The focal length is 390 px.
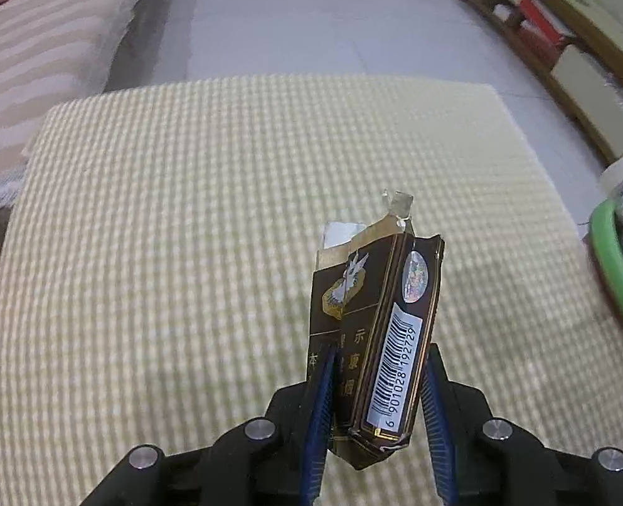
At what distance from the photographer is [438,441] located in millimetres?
79

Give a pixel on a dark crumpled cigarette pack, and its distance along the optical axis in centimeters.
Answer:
(379,323), 10.8 centimeters

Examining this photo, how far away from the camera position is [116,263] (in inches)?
10.38

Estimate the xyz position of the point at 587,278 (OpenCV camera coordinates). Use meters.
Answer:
(0.257, 0.023, 0.294)

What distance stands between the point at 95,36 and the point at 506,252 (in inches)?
29.38

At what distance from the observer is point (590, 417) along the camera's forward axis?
0.227 metres

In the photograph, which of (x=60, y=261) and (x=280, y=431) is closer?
(x=280, y=431)

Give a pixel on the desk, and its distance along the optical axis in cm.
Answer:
(158,229), 28.2 cm

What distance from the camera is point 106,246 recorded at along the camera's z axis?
0.887 feet

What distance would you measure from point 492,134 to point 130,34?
818 mm

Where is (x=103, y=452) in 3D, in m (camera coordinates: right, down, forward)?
(-0.139, 0.123, 0.197)

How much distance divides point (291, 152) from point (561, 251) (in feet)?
0.876

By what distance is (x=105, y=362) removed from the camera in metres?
0.227

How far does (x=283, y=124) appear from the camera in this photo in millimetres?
350

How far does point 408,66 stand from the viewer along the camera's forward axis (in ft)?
3.970

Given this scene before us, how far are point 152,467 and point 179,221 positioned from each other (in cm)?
23.8

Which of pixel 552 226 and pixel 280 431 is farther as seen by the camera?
pixel 552 226

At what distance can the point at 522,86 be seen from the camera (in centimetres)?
126.5

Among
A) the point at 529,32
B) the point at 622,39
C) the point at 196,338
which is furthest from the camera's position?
the point at 529,32
